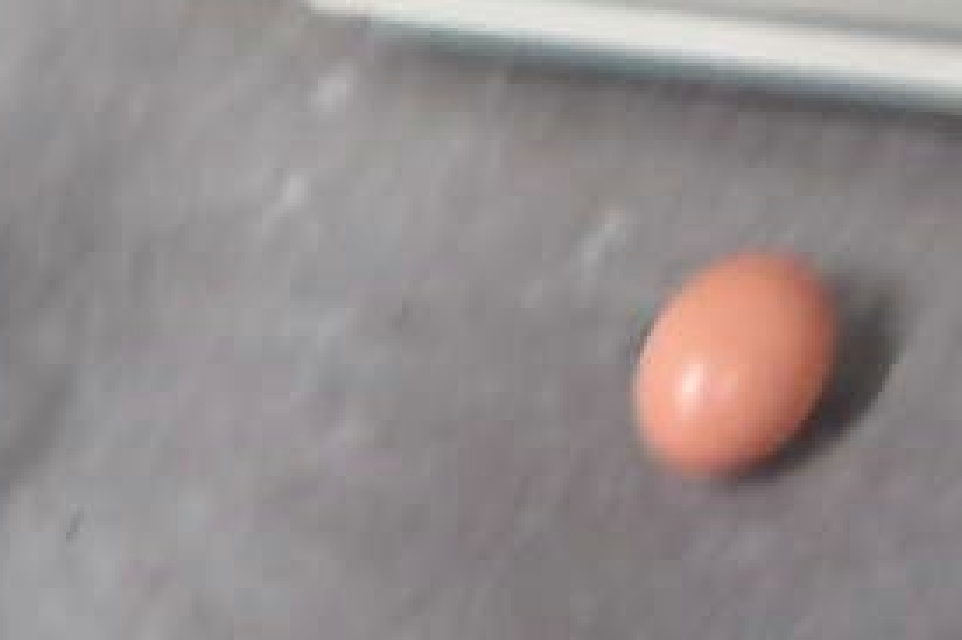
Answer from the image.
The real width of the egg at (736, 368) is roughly 0.05 m.
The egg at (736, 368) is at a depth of 0.36 m.
